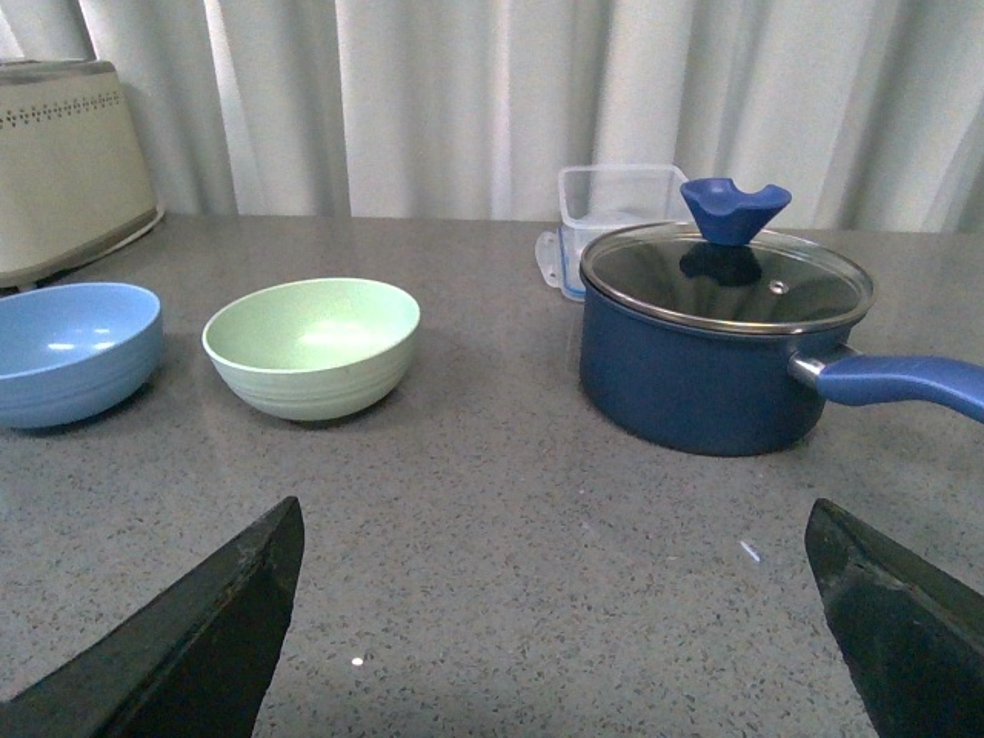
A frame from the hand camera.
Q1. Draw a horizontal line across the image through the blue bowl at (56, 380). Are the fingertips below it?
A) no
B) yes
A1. B

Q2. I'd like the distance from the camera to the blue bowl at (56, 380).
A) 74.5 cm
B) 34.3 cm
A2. B

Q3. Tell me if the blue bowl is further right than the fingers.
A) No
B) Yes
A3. A

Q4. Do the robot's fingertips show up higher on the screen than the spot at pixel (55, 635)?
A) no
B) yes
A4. B

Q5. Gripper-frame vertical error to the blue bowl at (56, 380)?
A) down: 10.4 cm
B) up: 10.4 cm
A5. A

